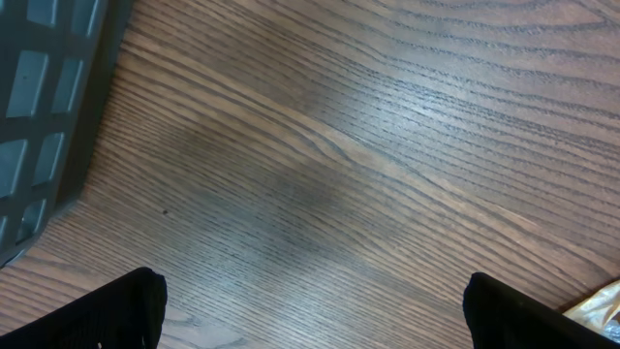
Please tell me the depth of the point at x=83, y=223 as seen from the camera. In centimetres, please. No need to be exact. About 21 centimetres.
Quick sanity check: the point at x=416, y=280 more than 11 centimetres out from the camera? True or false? True.
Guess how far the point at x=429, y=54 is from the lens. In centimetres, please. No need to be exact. About 18 centimetres.
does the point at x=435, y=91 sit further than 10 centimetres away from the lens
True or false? True.
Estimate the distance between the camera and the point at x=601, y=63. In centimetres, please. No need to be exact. About 18 centimetres.
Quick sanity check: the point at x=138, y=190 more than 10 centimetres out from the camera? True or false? True.
